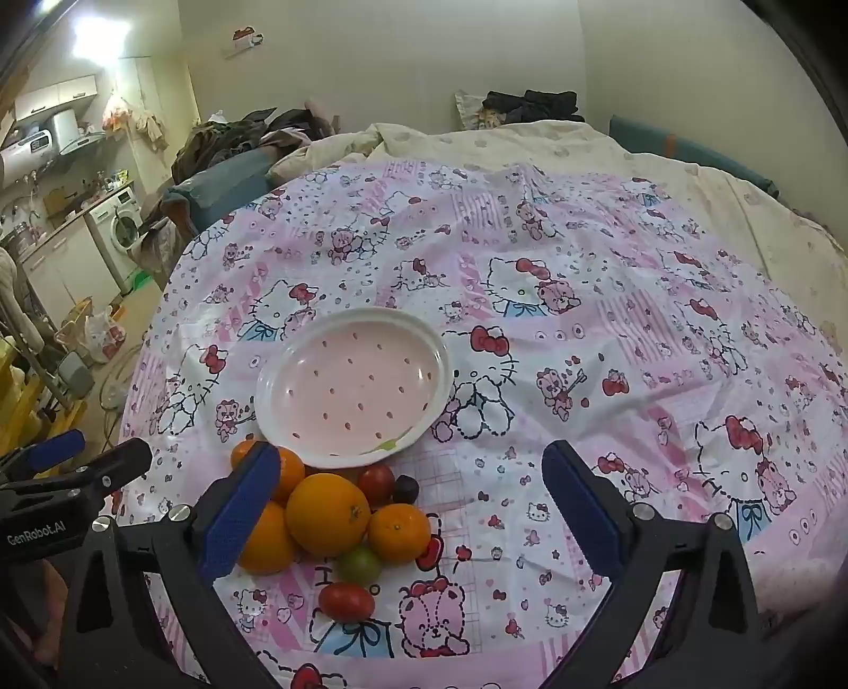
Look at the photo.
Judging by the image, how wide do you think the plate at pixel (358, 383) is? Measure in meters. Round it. The plate at pixel (358, 383): about 0.19 m.
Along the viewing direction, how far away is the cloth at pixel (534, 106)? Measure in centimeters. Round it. The camera is 111 cm from the cloth at pixel (534, 106).
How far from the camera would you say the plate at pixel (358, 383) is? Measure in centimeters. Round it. 34 cm from the camera.
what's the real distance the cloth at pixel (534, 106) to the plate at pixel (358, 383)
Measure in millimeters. Estimated: 1530 mm.
